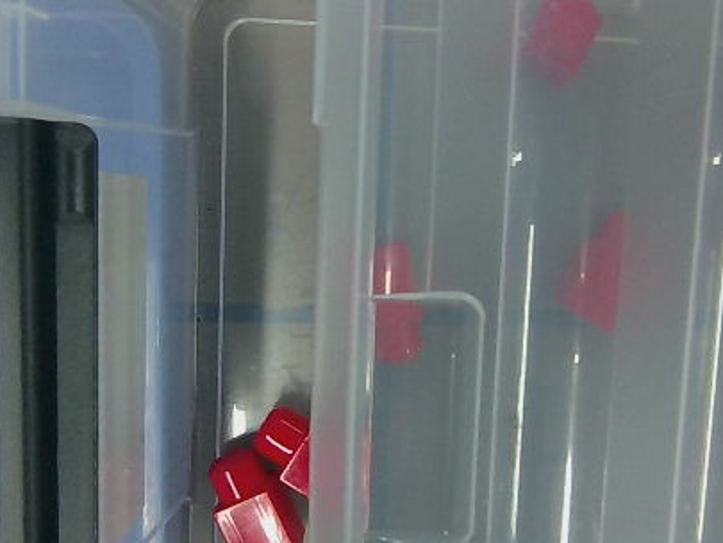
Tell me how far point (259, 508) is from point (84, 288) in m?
0.181

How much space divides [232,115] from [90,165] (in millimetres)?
165

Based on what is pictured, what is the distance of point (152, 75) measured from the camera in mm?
374

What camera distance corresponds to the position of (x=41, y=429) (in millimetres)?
261

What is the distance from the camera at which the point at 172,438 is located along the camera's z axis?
41.4cm

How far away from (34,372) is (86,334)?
0.019m

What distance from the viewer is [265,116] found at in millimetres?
421

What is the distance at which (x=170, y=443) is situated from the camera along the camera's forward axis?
1.347 ft

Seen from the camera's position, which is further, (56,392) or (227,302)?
(227,302)

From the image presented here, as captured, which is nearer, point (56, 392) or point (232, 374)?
point (56, 392)

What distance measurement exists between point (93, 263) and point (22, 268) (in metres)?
0.022

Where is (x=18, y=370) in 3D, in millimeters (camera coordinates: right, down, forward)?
(-105, 30, 256)

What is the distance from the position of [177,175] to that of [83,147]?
14.8 centimetres

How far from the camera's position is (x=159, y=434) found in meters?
0.395

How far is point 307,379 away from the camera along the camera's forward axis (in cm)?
43.4

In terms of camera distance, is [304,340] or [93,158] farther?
[304,340]

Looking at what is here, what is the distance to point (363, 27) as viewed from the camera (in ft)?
0.679

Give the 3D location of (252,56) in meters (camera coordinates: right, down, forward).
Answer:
(-0.054, -0.107, 0.418)

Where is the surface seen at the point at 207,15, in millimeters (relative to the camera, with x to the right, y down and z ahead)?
(-76, -127, 417)

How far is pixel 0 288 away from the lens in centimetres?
25.3

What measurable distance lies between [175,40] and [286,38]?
54 mm
